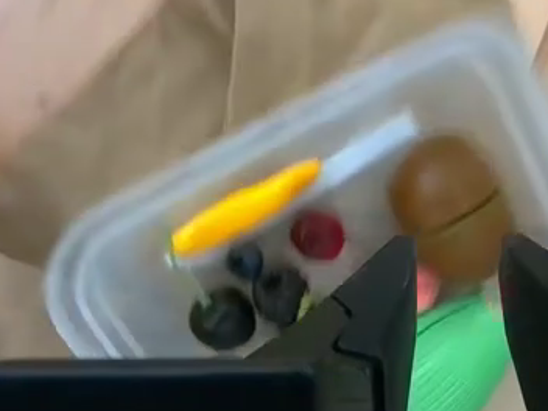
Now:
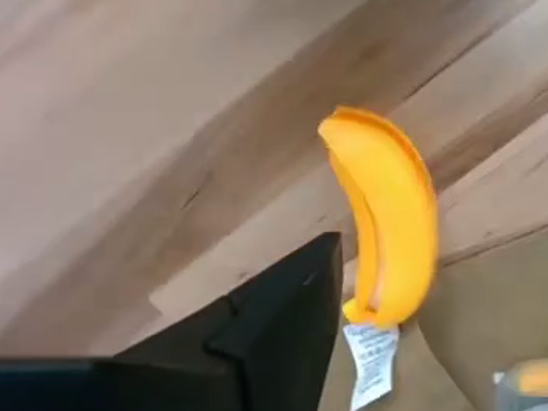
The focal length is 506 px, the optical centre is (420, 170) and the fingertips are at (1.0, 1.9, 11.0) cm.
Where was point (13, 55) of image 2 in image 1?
out of view
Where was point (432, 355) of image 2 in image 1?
[2, 256]
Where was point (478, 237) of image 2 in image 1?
[32, 112]
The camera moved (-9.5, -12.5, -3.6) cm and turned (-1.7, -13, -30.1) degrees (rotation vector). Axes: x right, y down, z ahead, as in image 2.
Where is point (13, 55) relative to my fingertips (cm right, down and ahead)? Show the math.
Match in image 1: out of view, so can't triangulate
Depth by eye ≈ 20.2 cm
Right of the camera ≈ -16.5 cm
Down from the camera ≈ -4.7 cm
Offset = (right, down, depth) - fingertips = (-16.5, -4.7, 20.2) - (1.0, 1.9, 11.0) = (-17.5, -6.6, 9.2) cm
If I closed now, would that point be between the fingertips? no
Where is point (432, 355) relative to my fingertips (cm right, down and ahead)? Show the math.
Match in image 1: (2, 256)
Lens distortion: small
With the camera's turn undone = (2, 256) rotated by (1.7, 13, 30.1) degrees = (177, 67)
Disparity in y = 67 - 355 = -288 px
Pixels from centre = 67 - 170 = -103 px
Depth = (focal length × move down - pixels from centre × move ahead) / disparity = (506 × (-12.5) - (-103) × (-3.6)) / (-288) = (-6325 - 370.8) / (-288) = -6695.8 / (-288) = 23.2 cm
Right of the camera = (x - centre x) × depth / focal length = (432 - 420) × 23.2 / 506 = 0.6 cm
Down from the camera = (y - centre y) × depth / focal length = (355 - 170) × 23.2 / 506 = 8.5 cm
Offset = (right, down, depth) - fingertips = (0.6, 8.5, 23.2) - (1.0, 1.9, 11.0) = (-0.4, 6.6, 12.2) cm
If I closed now, would that point be between the fingertips? no
